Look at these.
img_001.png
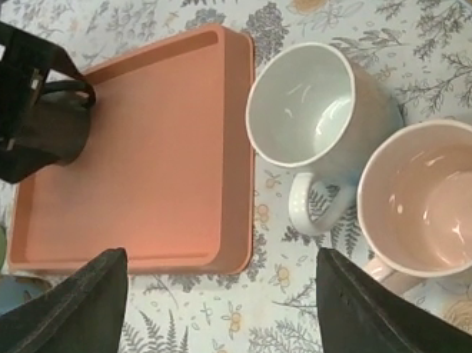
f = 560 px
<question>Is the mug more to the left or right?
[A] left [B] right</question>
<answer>B</answer>
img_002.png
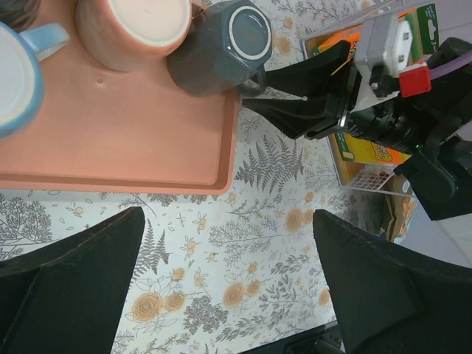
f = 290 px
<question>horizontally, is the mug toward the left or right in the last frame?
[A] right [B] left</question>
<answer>B</answer>
